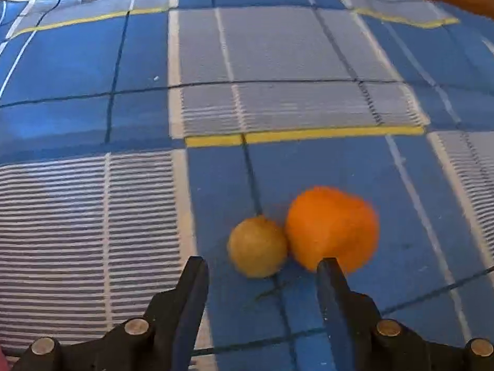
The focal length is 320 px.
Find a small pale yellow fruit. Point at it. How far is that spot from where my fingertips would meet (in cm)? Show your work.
Where the fingertips would meet: at (260, 264), depth ≈ 13.1 cm
Small pale yellow fruit: at (256, 242), depth ≈ 13.0 cm
Forward = object depth - fingertip depth = 13.0 - 13.1 = -0.1 cm
Right of the fingertips ≈ -0.1 cm
Down from the fingertips ≈ -1.0 cm
Total distance = √(forward² + right² + down²) = √((-0.1)² + (-0.1)² + (-1.0)²) = 1.0 cm
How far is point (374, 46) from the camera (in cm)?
25.9
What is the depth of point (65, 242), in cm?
13.5
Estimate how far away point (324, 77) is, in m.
0.23
